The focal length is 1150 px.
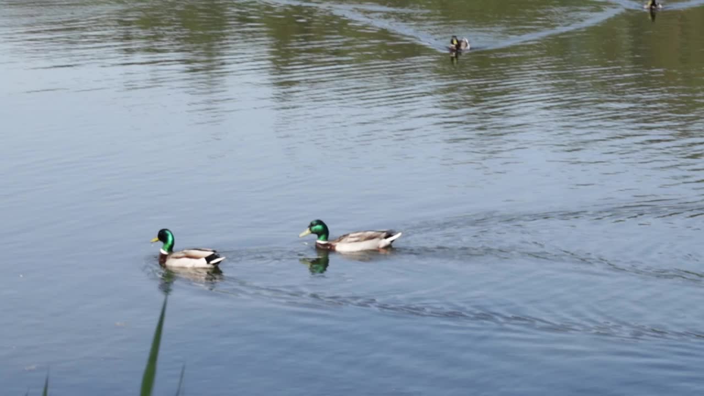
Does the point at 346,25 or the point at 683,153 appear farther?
the point at 346,25

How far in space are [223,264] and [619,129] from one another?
53.8 feet

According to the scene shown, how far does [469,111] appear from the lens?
1512 inches

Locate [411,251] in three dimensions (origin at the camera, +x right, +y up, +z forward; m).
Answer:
(1.20, -1.09, 23.36)

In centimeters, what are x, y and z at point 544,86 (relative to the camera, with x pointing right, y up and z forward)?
(716, 417, 4291)

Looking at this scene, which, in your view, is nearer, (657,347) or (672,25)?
(657,347)

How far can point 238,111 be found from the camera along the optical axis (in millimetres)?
38969

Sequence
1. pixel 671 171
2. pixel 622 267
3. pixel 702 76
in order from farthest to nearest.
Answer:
pixel 702 76 → pixel 671 171 → pixel 622 267

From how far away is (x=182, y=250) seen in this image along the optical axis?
23.5 meters

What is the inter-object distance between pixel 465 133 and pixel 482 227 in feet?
35.8

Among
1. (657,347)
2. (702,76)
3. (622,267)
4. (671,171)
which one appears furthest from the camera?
(702,76)

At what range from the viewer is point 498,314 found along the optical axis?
19.5 meters

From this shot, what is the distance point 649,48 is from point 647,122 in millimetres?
16654

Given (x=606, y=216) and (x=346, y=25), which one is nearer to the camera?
(x=606, y=216)

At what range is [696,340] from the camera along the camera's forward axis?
58.5 ft

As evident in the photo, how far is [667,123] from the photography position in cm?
3553

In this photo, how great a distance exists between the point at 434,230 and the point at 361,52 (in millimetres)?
28018

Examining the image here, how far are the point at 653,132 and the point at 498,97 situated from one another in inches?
306

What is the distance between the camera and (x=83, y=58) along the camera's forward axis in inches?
1965

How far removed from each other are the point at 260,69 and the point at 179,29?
43.5ft

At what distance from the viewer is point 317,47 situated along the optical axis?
175 ft

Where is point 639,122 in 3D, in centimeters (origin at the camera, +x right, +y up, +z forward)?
(892, 233, 3575)

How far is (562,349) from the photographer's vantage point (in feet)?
58.2
